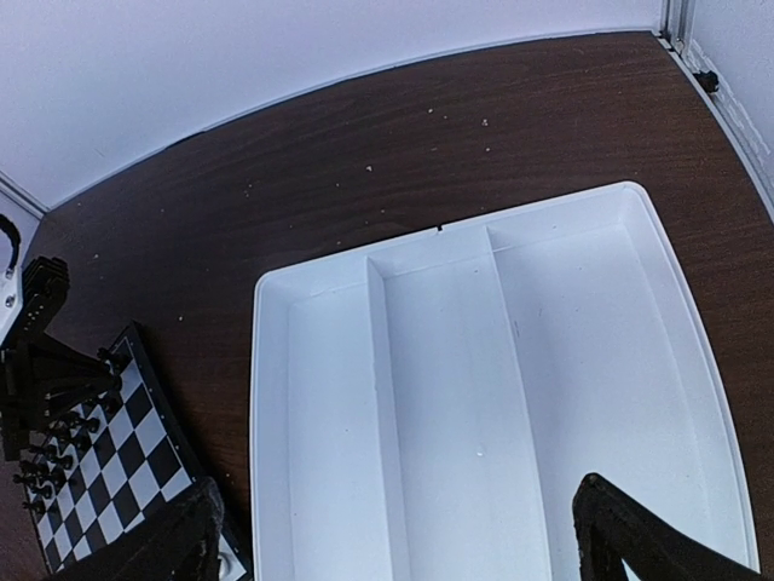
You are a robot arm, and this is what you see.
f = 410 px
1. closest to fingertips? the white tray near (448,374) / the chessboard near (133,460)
I'd say the white tray.
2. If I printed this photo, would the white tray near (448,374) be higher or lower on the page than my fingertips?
In the photo, the white tray near (448,374) appears higher than the fingertips.
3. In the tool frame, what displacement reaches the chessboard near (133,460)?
Shift 22.2 cm left, 16.0 cm down and 13.4 cm forward.
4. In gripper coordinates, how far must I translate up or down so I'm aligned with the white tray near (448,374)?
It's 6.3 cm down in the gripper's frame.
